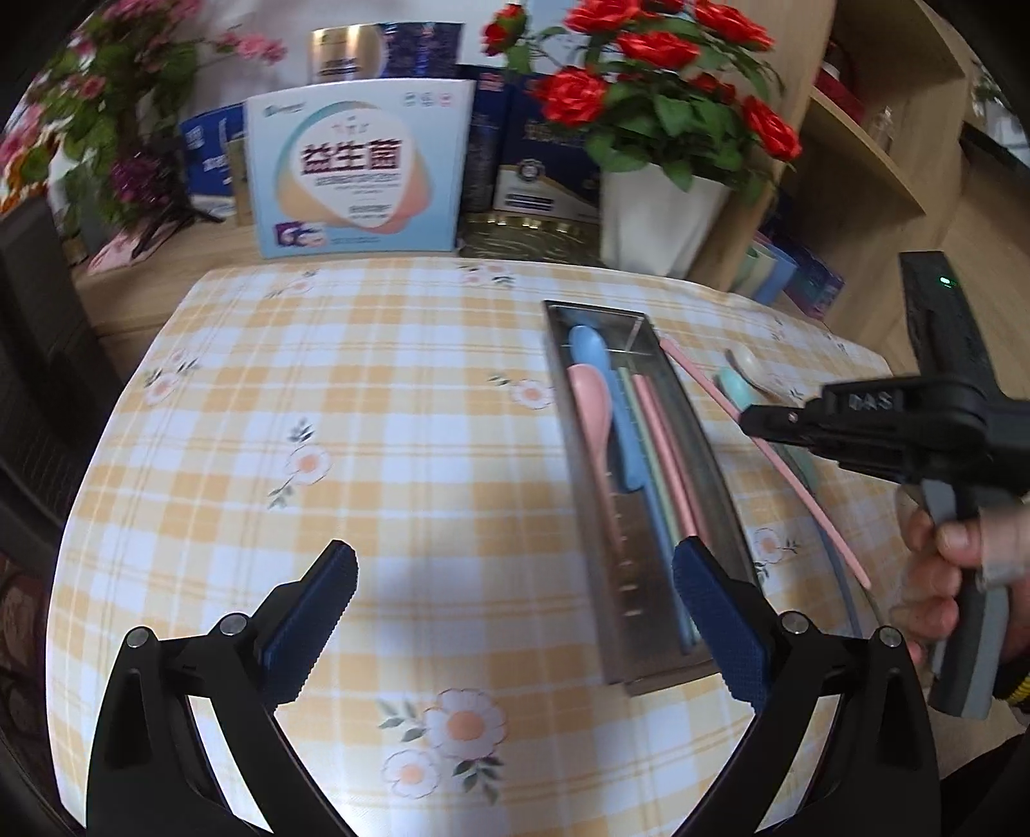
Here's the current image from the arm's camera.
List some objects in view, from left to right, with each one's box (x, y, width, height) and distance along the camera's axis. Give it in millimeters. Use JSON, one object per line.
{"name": "light blue box", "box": [246, 79, 228, 179], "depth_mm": 377}
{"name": "pink spoon", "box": [568, 364, 54, 190], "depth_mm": 284}
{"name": "white flower pot", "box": [601, 164, 129, 114], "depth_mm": 418}

